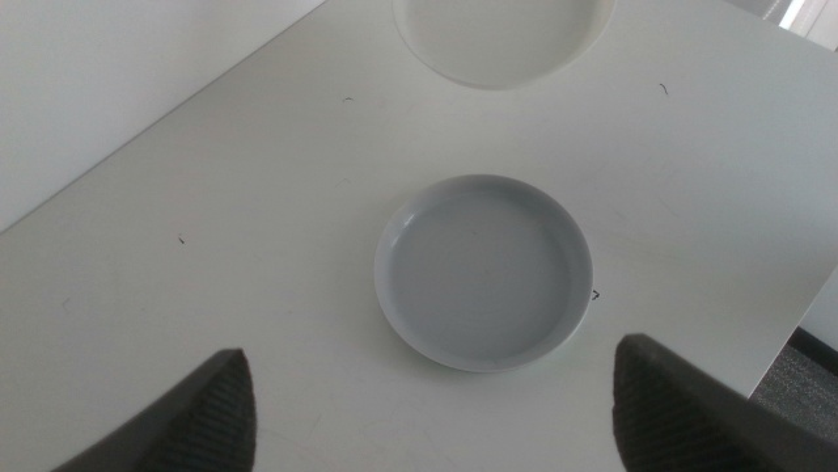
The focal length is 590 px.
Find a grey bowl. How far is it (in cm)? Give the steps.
Pixel: (483, 270)
Endpoints: (396, 331), (570, 215)
Span in pixels = sqrt((570 - 396)**2 + (331 - 215)**2) = 209 px
Physical span ~ 18.0 cm
Depth = focal length * physical span / span in pixels = 590 * 18.0 / 209 = 50.8 cm
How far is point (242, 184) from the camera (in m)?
0.617
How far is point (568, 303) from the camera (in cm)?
48.8
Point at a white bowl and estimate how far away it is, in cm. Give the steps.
Pixel: (504, 41)
Endpoints: (407, 45), (591, 45)
Span in pixels = 591 - 407 = 184 px
Physical span ~ 15.8 cm
Depth = focal length * physical span / span in pixels = 590 * 15.8 / 184 = 50.7 cm
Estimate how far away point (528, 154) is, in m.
0.603
